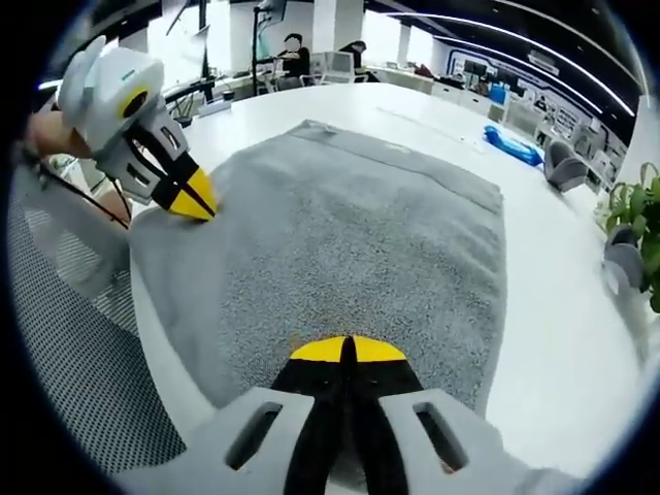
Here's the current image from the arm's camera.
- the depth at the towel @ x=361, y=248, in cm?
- Approximately 17.0 centimetres.
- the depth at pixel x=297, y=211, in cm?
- Approximately 19.6 centimetres.
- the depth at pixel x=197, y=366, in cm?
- Approximately 10.0 centimetres.
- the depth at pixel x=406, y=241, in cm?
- Approximately 17.7 centimetres.
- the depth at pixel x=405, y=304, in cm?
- Approximately 13.8 centimetres.
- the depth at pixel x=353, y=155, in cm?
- Approximately 27.9 centimetres.
